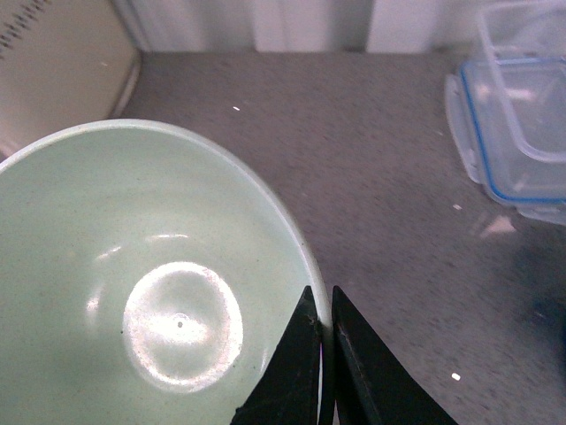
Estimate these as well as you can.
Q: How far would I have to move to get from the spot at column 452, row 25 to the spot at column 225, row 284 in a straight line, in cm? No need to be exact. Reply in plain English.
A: The spot at column 452, row 25 and the spot at column 225, row 284 are 43 centimetres apart.
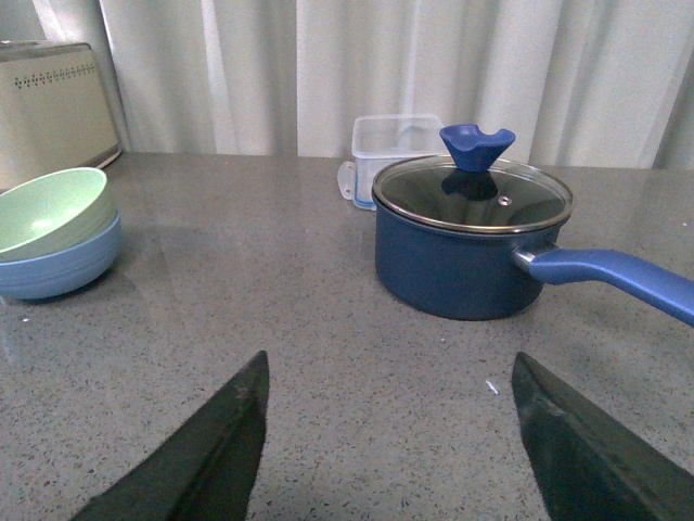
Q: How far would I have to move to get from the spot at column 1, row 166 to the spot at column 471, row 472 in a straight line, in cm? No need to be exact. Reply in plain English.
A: The spot at column 1, row 166 and the spot at column 471, row 472 are 65 centimetres apart.
